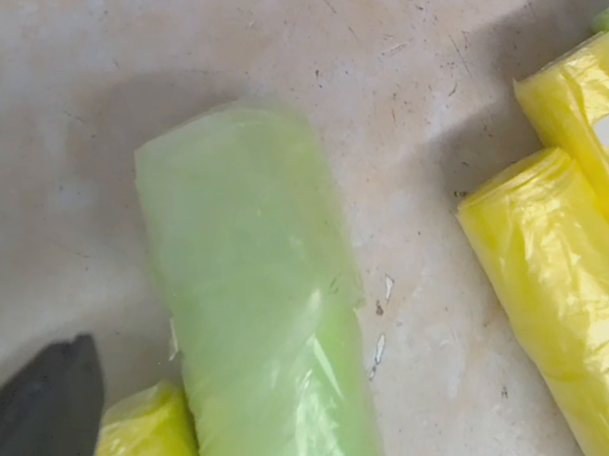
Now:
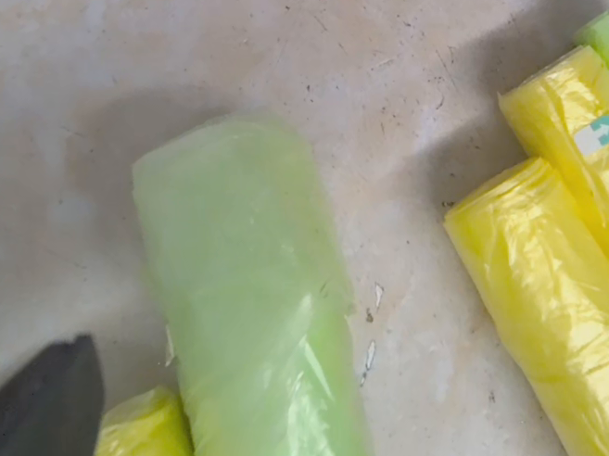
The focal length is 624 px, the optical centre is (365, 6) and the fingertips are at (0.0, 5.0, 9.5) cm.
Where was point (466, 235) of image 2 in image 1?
[480, 227]
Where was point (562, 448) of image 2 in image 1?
[577, 446]
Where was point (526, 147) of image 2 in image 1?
[542, 137]
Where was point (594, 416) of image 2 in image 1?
out of view
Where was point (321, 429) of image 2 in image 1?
[329, 428]
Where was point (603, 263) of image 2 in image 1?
out of view
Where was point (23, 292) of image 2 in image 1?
[23, 281]
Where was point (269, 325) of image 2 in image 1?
[277, 321]
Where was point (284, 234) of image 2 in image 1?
[292, 226]
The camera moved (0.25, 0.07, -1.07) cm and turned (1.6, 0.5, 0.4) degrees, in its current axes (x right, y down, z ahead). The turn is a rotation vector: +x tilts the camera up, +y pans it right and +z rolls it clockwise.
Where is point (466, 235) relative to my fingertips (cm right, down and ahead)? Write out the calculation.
Same point in image 1: (480, 227)
Lens distortion: small
Corrected for the turn = (480, 227) rotated by (-1.6, -0.5, -0.4) degrees = (477, 246)
Disparity in x = 477 - 466 = 11 px
Pixels from centre = 477 - 365 = 112 px
Depth = (focal length × move right - pixels from centre × move ahead) / disparity = (624 × 0.25 - 112 × (-1.07)) / 11 = (156 - (-119.84)) / 11 = 275.84 / 11 = 25.1 cm
Right of the camera ≈ 4.0 cm
Down from the camera ≈ 8.6 cm
From the fingertips = (right, down, depth) - fingertips = (4.0, 8.6, 25.1) - (0.0, 5.0, 9.5) = (4.0, 3.6, 15.6) cm
Between the fingers? no
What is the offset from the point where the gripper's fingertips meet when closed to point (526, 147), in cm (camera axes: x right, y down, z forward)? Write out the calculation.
Same point in image 1: (542, 137)
Lens distortion: small
Corrected for the turn = (542, 137) rotated by (-1.6, -0.5, -0.4) degrees = (538, 154)
Disparity in x = 538 - 526 = 12 px
Pixels from centre = 538 - 365 = 173 px
Depth = (focal length × move right - pixels from centre × move ahead) / disparity = (624 × 0.25 - 173 × (-1.07)) / 12 = (156 - (-185.11)) / 12 = 341.11 / 12 = 28.4 cm
Right of the camera ≈ 7.3 cm
Down from the camera ≈ 6.0 cm
From the fingertips = (right, down, depth) - fingertips = (7.3, 6.0, 28.4) - (0.0, 5.0, 9.5) = (7.3, 1.0, 18.9) cm
Between the fingers? no
